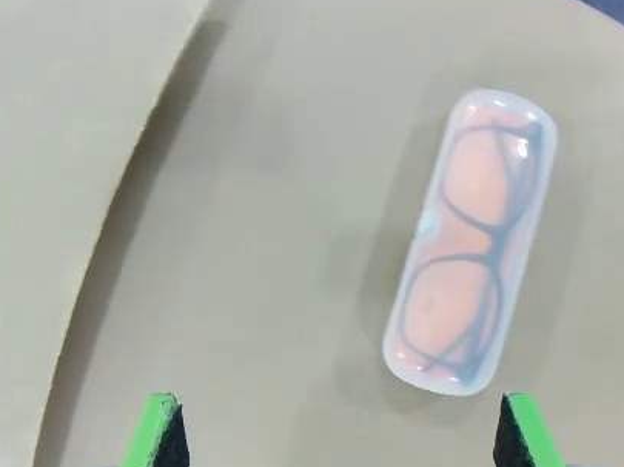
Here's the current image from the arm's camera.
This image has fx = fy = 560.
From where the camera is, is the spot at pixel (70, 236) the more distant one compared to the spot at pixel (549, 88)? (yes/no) no
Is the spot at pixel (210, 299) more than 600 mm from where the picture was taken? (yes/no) no
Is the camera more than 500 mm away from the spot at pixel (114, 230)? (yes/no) no
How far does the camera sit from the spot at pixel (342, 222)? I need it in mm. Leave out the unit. 293
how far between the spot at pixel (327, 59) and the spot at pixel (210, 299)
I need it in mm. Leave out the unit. 145
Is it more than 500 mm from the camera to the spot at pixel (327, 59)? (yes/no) no
